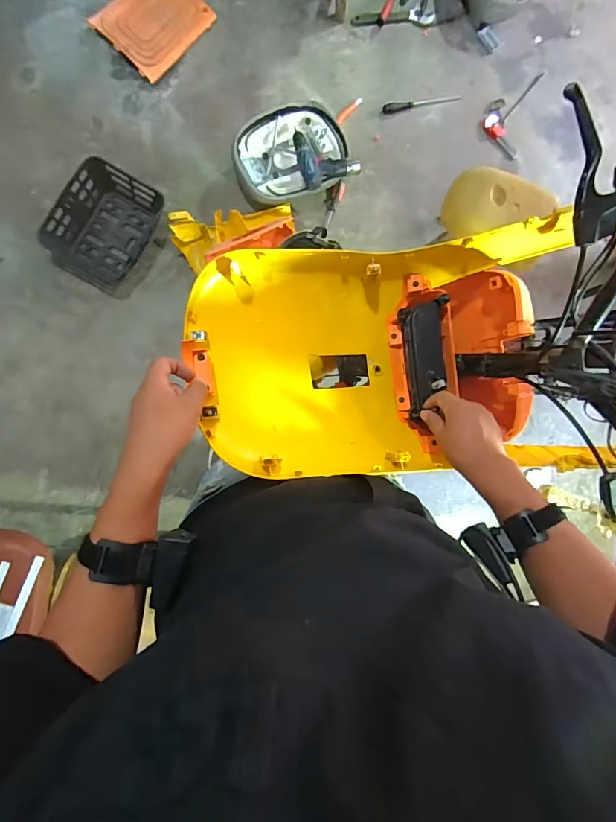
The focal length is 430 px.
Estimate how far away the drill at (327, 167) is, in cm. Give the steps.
Opposite edges: (292, 136), (360, 172)
True span ≈ 23.5 cm
Span in the image = √((360 - 292)² + (172 - 136)²) = 77 px
Distance from the camera = focal length · true span / span in the image = 430 · 23.5 / 77 = 131.2 cm
